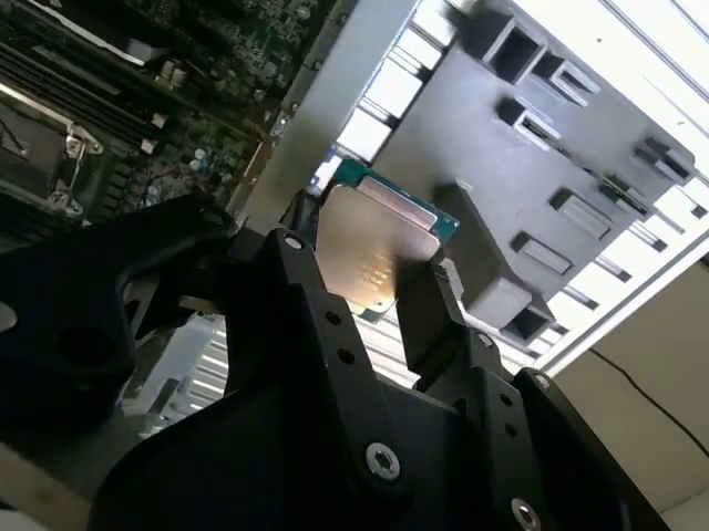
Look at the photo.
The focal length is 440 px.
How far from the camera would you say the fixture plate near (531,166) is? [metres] 0.34 metres
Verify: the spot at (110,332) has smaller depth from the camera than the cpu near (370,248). yes
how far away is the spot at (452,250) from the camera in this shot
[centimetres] 30 centimetres
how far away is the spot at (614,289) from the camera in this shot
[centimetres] 42 centimetres
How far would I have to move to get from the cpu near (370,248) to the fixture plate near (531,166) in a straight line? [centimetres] 25 centimetres
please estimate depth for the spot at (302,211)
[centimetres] 13 centimetres
